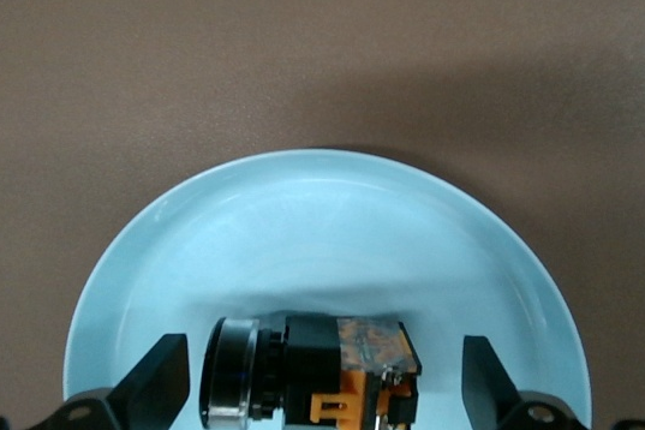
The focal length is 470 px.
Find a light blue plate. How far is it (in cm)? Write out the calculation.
Pixel: (317, 231)
Endpoints: (77, 309), (567, 309)
Apparent span = 567 − 77 = 490 px
Real span ≈ 16.9 cm
Distance from the camera = focal length × real span ÷ apparent span = 470 × 16.9 ÷ 490 = 16.2 cm
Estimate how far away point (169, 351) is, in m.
0.138
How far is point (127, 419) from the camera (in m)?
0.112
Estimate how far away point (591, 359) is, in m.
0.172
